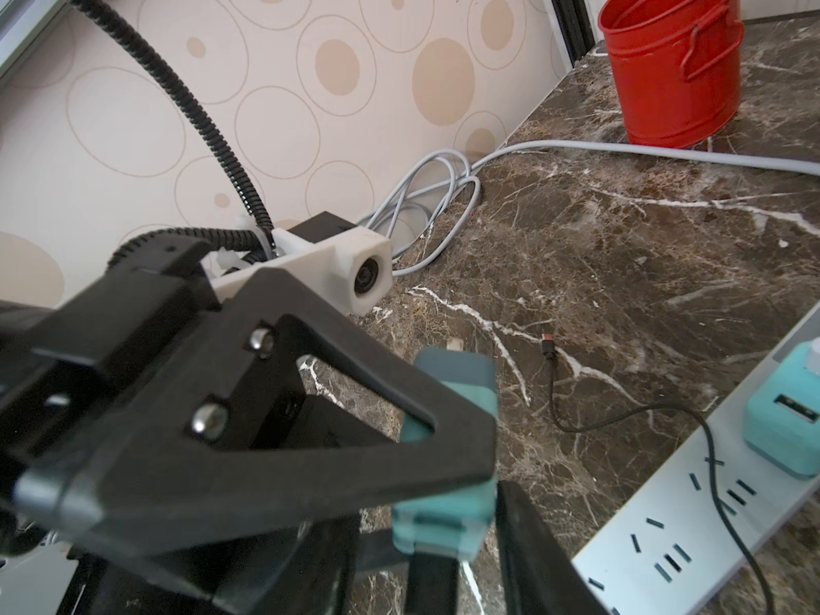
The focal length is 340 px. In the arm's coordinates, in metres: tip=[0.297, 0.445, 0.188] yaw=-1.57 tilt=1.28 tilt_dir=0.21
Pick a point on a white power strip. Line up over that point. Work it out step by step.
White power strip: at (654, 565)
Spot straight below the gripper: (428, 501)
Error right in the picture ~ 0.034 m
Error up in the picture ~ 0.001 m
Picture right, in the arm's axes = (cos(yaw), sin(yaw)) = (cos(-1.57), sin(-1.57)) = (0.001, -1.000)
Picture up, in the arm's axes = (-sin(yaw), cos(yaw)) = (1.000, 0.001)
Move = error right * picture right + error up * picture up = 0.034 * (0.001, -1.000) + 0.001 * (1.000, 0.001) = (0.001, -0.034) m
New position = tip + move = (0.297, 0.445) + (0.001, -0.034) = (0.298, 0.411) m
Distance to move = sqrt(0.001**2 + (-0.034)**2) = 0.034 m
Lined up already (within 0.02 m)? 0.034 >= 0.02, so no
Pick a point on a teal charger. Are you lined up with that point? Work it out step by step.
Teal charger: at (804, 415)
Spot straight below the gripper: (428, 501)
Error right in the picture ~ 0.108 m
Error up in the picture ~ 0.035 m
Picture right, in the arm's axes = (cos(yaw), sin(yaw)) = (cos(-1.57), sin(-1.57)) = (0.001, -1.000)
Picture up, in the arm's axes = (-sin(yaw), cos(yaw)) = (1.000, 0.001)
Move = error right * picture right + error up * picture up = 0.108 * (0.001, -1.000) + 0.035 * (1.000, 0.001) = (0.035, -0.108) m
New position = tip + move = (0.297, 0.445) + (0.035, -0.108) = (0.332, 0.337) m
Distance to move = sqrt(0.035**2 + (-0.108)**2) = 0.114 m
Lined up (within 0.02 m)? 0.114 >= 0.02, so no
